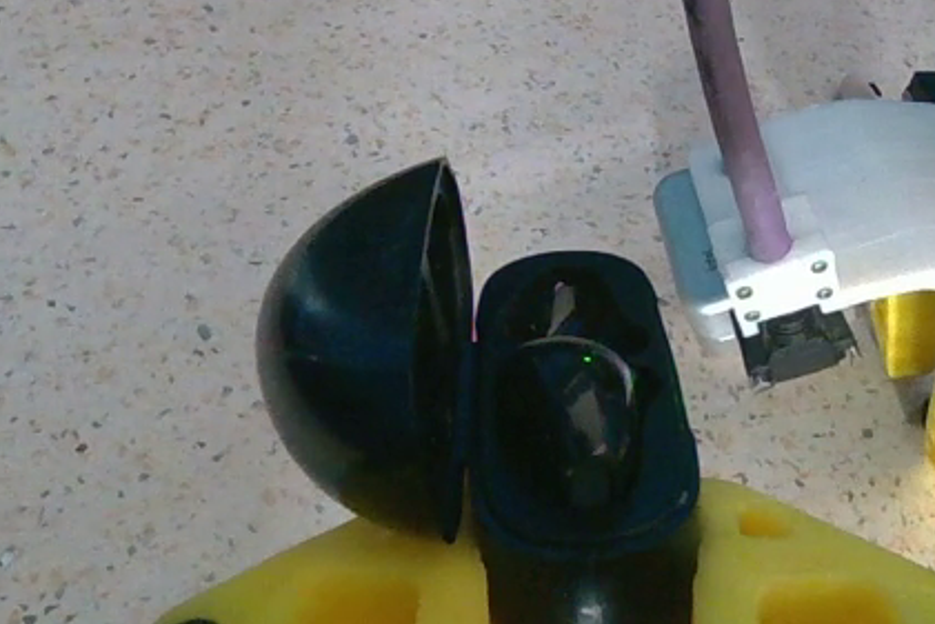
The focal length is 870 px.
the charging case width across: 4 cm
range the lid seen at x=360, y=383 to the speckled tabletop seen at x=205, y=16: 30 cm
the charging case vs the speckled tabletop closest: the charging case
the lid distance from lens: 7 cm
